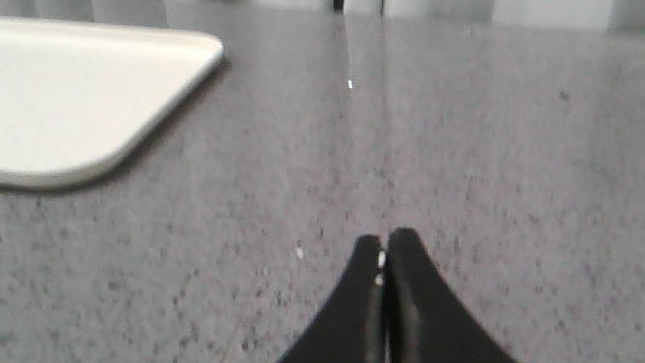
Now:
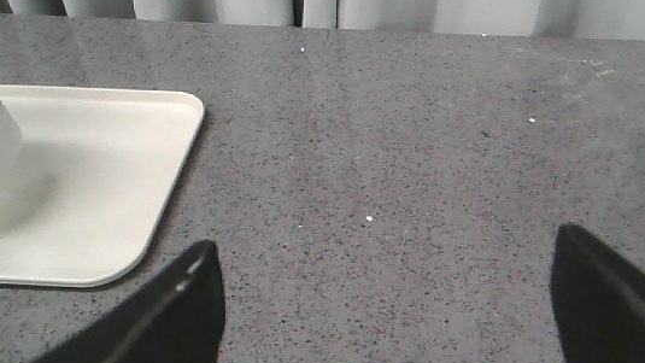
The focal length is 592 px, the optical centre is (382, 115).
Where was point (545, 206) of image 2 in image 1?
out of view
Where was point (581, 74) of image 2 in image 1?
out of view
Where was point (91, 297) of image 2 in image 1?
[36, 201]
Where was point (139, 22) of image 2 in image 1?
out of view
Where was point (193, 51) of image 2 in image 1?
[219, 20]
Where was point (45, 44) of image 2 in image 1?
[58, 7]
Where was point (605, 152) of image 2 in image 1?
out of view
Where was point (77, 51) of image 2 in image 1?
[91, 13]
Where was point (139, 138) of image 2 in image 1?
[141, 73]
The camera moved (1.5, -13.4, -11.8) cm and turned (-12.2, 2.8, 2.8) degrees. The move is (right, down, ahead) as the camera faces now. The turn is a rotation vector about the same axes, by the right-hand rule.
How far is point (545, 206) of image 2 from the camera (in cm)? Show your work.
In image 1: out of view, so can't triangulate
Estimated depth: about 48.7 cm
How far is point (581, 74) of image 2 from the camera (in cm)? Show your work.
In image 1: out of view, so can't triangulate
Estimated depth: about 65.0 cm
